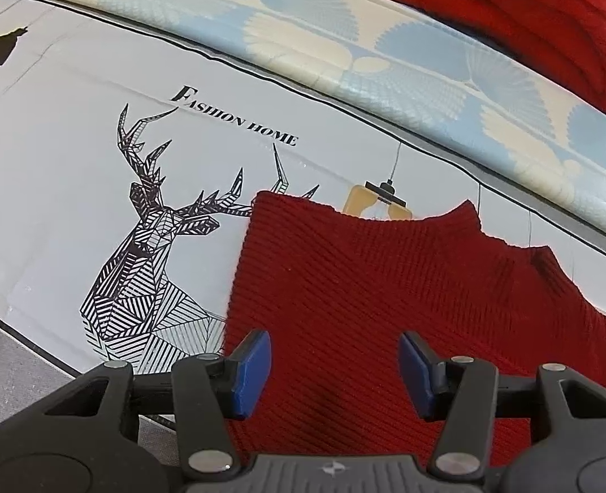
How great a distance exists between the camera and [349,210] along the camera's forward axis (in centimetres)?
35.9

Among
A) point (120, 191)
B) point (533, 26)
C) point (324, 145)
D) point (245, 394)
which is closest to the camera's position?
point (245, 394)

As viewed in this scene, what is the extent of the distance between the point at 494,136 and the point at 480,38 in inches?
9.22

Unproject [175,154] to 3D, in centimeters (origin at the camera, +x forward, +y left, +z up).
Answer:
(34.3, 10.9, 7.7)

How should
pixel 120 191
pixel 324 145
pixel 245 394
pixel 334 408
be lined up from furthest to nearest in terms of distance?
pixel 324 145, pixel 120 191, pixel 334 408, pixel 245 394

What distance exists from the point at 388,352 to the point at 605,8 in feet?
1.86

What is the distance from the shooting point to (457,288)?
33.4cm

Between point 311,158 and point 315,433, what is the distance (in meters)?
0.24

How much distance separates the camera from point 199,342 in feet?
0.92

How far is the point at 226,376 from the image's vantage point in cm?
10.2

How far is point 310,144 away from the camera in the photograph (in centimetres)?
38.2

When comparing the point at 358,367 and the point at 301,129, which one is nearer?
the point at 358,367

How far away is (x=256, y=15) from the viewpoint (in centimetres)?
45.5

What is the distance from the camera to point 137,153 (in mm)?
334

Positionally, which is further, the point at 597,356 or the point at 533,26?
the point at 533,26

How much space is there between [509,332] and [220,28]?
0.43 meters

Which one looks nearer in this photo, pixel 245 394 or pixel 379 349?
pixel 245 394

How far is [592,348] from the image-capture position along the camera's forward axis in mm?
342

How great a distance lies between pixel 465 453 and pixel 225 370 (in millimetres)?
63

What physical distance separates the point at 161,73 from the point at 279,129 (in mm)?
137

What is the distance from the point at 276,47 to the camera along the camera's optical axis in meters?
0.42

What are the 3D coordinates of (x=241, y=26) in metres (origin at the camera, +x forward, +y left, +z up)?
(0.435, 0.074, 0.251)

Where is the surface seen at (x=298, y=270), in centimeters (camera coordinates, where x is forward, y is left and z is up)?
(29.3, 0.3, -1.6)
